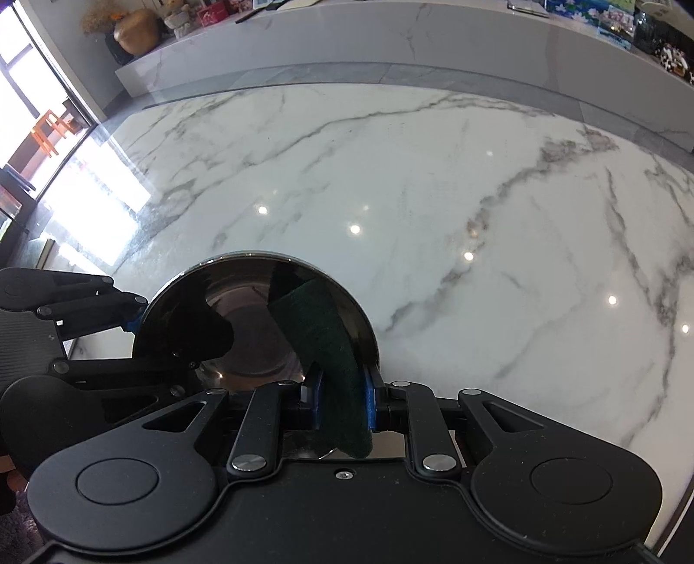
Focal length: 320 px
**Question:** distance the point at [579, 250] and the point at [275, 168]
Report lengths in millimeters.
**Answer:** 316 mm

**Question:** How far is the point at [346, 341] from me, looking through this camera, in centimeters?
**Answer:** 13.4 cm

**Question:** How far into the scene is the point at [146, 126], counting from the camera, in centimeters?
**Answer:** 50.3 cm

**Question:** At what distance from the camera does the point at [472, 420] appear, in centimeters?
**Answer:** 7.7 cm

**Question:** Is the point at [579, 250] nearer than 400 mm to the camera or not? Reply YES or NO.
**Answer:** YES

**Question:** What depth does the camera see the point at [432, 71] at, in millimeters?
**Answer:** 1088 mm

